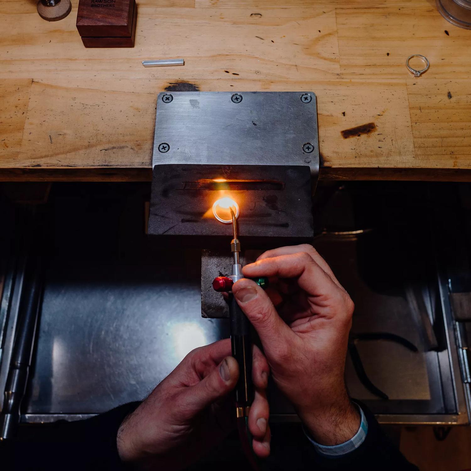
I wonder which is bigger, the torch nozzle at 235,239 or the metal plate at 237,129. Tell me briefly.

The metal plate, I'd say.

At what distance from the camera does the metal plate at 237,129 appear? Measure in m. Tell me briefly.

About 0.482 m.

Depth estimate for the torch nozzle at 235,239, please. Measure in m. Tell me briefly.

Estimated at 0.436 m.

